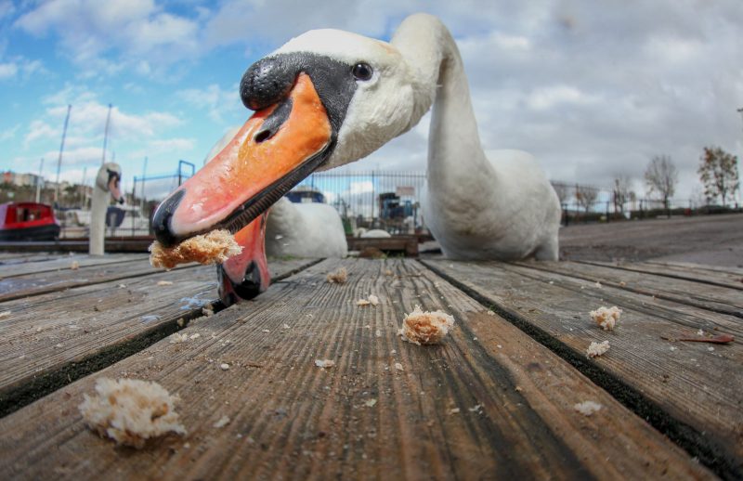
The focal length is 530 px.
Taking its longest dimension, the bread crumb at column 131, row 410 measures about 3.2 cm.
